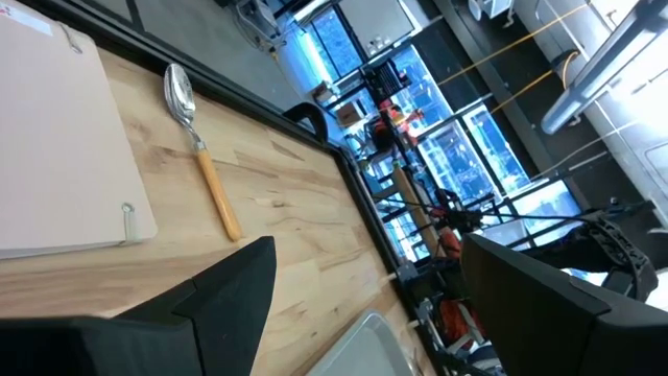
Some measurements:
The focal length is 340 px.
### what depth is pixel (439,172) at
~430 cm

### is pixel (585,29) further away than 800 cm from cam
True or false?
false

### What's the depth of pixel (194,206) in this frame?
~31 cm

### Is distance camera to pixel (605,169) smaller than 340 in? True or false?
true

